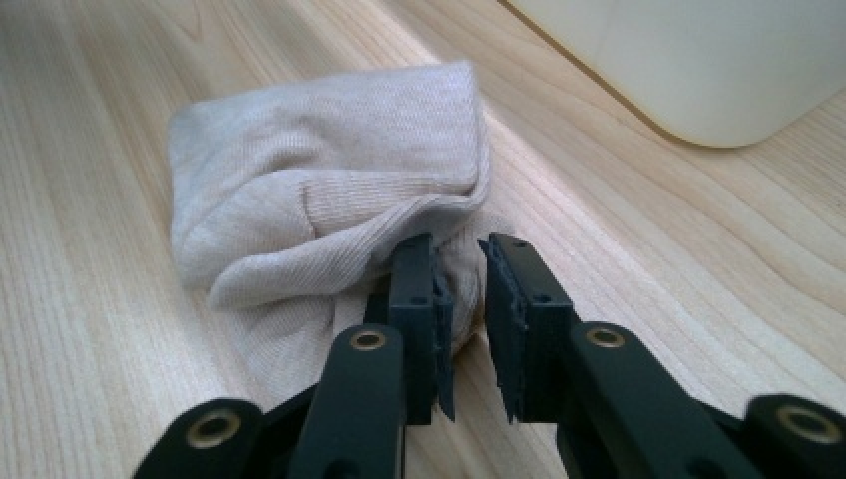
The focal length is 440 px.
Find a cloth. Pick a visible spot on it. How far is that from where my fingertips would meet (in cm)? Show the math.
Where the fingertips would meet: pixel (456, 264), depth ≈ 11.2 cm
Cloth: pixel (350, 144), depth ≈ 10.4 cm
Forward = object depth - fingertip depth = 10.4 - 11.2 = -0.8 cm
Right of the fingertips ≈ -2.6 cm
Down from the fingertips ≈ -2.9 cm
Distance = √(forward² + right² + down²) = √((-0.8)² + (-2.6)² + (-2.9)²) = 4.0 cm
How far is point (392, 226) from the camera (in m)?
0.088
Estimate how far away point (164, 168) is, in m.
0.147
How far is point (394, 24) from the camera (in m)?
0.182
